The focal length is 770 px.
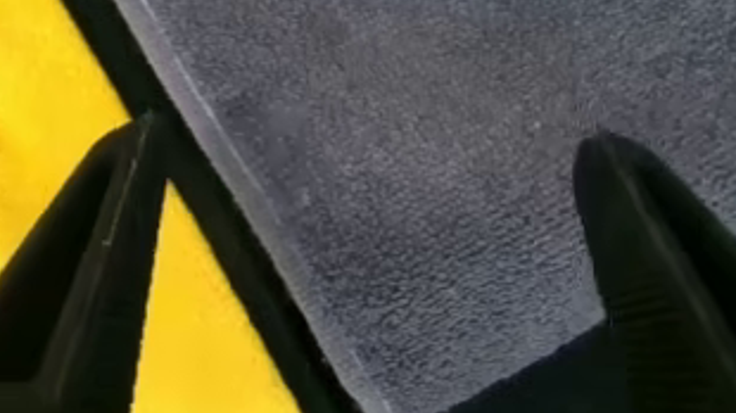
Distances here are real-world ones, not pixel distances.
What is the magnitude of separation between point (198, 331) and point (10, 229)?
49 mm

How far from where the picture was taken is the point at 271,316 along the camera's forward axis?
0.18m

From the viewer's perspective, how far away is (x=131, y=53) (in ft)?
0.54

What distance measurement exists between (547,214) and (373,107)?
4.4cm

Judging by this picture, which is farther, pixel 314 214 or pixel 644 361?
pixel 314 214

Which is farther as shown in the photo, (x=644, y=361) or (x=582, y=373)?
(x=582, y=373)

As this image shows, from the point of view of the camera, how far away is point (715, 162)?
0.566 feet

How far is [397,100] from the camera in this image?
0.16 m

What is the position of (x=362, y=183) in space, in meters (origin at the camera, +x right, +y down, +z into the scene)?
(-0.002, -0.005, 0.164)

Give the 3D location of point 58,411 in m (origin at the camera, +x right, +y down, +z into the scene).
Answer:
(-0.032, 0.021, 0.076)

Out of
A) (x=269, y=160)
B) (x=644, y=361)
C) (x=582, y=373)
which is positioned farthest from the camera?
(x=582, y=373)

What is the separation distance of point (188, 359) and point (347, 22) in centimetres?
8.6

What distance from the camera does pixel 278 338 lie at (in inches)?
6.99

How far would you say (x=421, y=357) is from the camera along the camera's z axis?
172 mm

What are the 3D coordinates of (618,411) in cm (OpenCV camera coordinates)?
(5.9, 4.9, 18.9)

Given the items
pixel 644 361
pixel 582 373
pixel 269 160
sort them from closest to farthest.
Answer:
pixel 644 361 → pixel 269 160 → pixel 582 373

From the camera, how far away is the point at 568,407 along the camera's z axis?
18.8cm

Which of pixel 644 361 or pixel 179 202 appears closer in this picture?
pixel 644 361

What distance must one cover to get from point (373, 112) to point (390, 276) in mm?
35

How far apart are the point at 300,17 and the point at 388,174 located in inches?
1.46

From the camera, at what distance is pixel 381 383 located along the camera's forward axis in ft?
0.56

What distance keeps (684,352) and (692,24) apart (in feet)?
0.30

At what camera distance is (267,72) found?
0.523 feet
